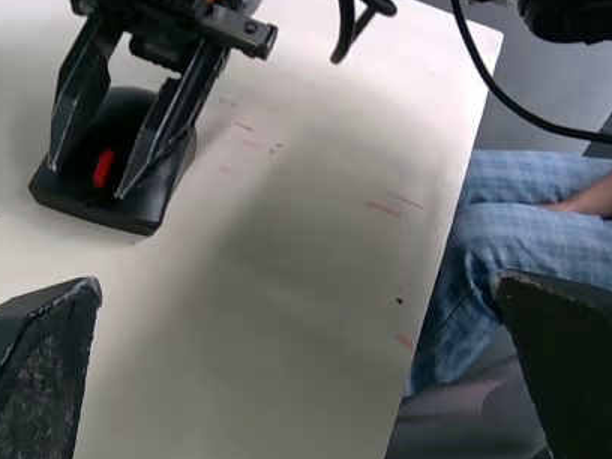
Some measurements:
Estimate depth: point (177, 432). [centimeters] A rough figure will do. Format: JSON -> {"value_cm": 19}
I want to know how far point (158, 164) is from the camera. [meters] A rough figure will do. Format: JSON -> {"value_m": 0.26}
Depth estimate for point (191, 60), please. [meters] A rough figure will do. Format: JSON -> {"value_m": 0.26}
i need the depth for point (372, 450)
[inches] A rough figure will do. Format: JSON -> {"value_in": 8}
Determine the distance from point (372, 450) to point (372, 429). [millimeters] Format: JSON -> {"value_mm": 9}
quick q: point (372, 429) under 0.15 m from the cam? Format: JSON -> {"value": false}
